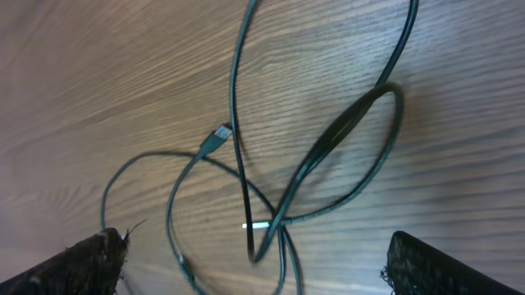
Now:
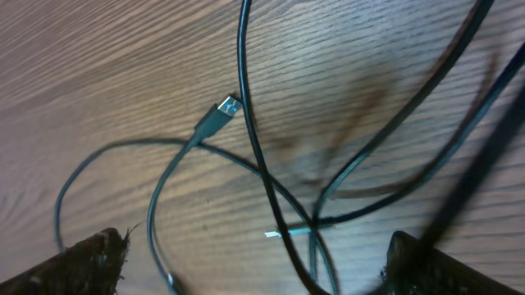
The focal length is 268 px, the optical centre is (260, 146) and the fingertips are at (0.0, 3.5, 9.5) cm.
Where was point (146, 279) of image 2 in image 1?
[164, 258]
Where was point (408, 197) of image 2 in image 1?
[347, 206]
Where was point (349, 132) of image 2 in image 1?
[304, 155]
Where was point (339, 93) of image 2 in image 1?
[298, 127]
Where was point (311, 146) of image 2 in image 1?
[279, 163]
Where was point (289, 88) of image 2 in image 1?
[265, 121]
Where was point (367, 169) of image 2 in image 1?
[319, 183]
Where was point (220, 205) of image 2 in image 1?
[217, 204]
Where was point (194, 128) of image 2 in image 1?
[200, 146]
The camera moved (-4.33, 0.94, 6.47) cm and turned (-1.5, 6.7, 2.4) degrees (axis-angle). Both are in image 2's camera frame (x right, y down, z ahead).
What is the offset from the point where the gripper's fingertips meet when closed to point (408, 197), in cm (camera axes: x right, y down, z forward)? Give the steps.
Same point in image 1: (347, 206)
Lens distortion: small
With the camera's turn undone = (347, 206) rotated by (1.5, -6.7, -2.4) degrees = (315, 194)
Disparity in x = 315 − 408 = -93 px
Pixels from centre = 315 − 260 = 55 px
Depth = (focal length × move right − pixels from centre × move ahead) / disparity = (268 × (-4.33) − 55 × 6.47) / (-93) = (-1160.44 − 355.85) / (-93) = -1516.29 / (-93) = 16.3 cm
Right of the camera ≈ 9.2 cm
Down from the camera ≈ 3.2 cm
From the fingertips = (right, down, depth) − fingertips = (9.2, 3.2, 16.3) − (0.0, 3.5, 9.5) = (9.2, -0.3, 6.8) cm
Is that point where the fingertips would close? no
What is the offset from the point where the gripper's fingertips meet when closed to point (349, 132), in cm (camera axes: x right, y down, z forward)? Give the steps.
Same point in image 1: (304, 155)
Lens distortion: small
With the camera's turn undone = (304, 155) rotated by (1.5, -6.7, -2.4) degrees = (272, 147)
Disparity in x = 272 − 349 = -77 px
Pixels from centre = 272 − 260 = 12 px
Depth = (focal length × move right − pixels from centre × move ahead) / disparity = (268 × (-4.33) − 12 × 6.47) / (-77) = (-1160.44 − 77.64) / (-77) = -1238.08 / (-77) = 16.1 cm
Right of the camera = (x − centre x) × depth / focal length = (349 − 260) × 16.1 / 268 = 5.3 cm
Down from the camera = (y − centre y) × depth / focal length = (132 − 146) × 16.1 / 268 = -0.8 cm
From the fingertips = (right, down, depth) − fingertips = (5.3, -0.8, 16.1) − (0.0, 3.5, 9.5) = (5.3, -4.3, 6.6) cm
Is that point where the fingertips would close? no
